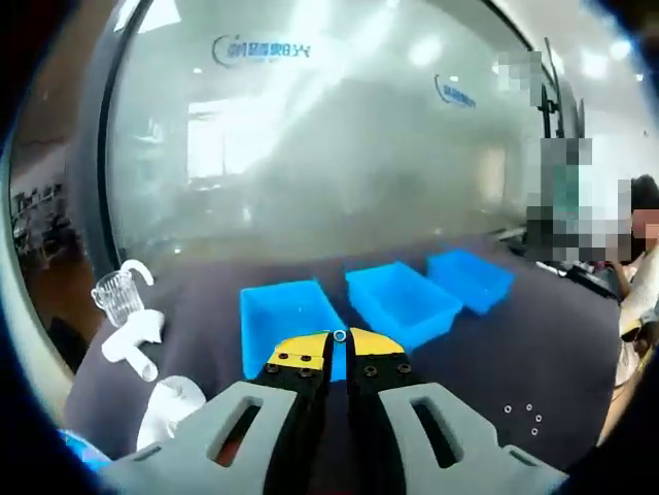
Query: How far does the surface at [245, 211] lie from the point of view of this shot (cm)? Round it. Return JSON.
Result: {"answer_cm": 46}
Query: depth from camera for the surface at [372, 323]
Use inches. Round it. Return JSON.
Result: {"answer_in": 11}
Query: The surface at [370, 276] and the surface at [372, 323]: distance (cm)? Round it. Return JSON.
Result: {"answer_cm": 10}
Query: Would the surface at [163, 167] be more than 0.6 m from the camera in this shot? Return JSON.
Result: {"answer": false}
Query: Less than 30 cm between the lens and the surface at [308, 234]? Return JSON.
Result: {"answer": false}
